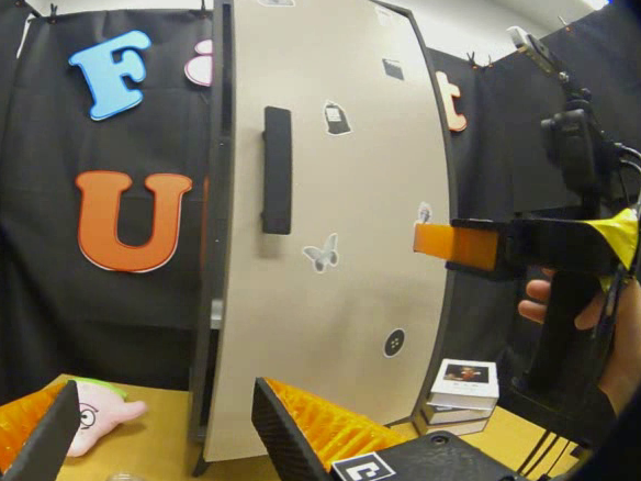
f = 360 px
Query: Which is farther out, the point at [136, 314] or the point at [358, 290]?
Result: the point at [136, 314]
Query: From where this photo was taken, how far away is the point at [404, 112]?
Result: approximately 47 centimeters
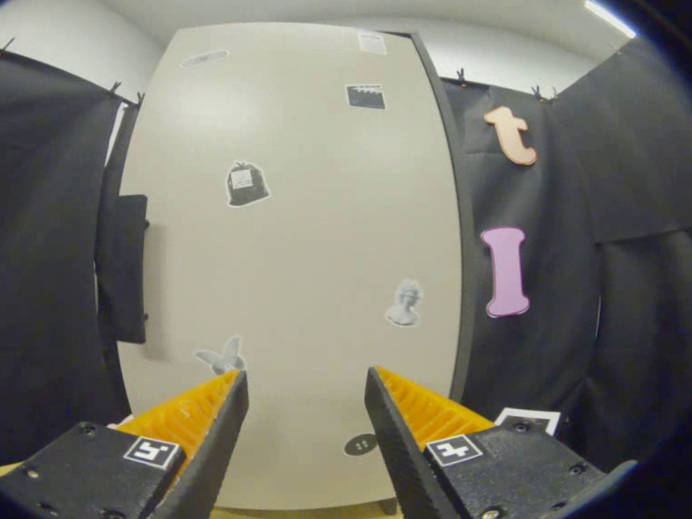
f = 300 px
Query: Which is farther out, the point at [369, 189] or the point at [486, 341]?
Result: the point at [486, 341]
Query: From where this photo was taken, how far away is the point at [336, 59]?
Result: approximately 31 centimeters
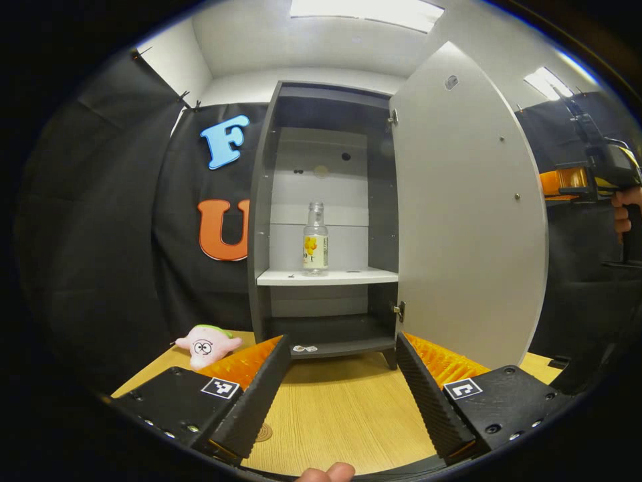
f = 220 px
Query: Which is farther out, the point at [447, 172] or the white shelf seen at [352, 276]?
Result: the white shelf seen at [352, 276]
Query: From where this photo was taken, how far away is the pink plush toy seen at [207, 345]?
Result: approximately 49 centimeters
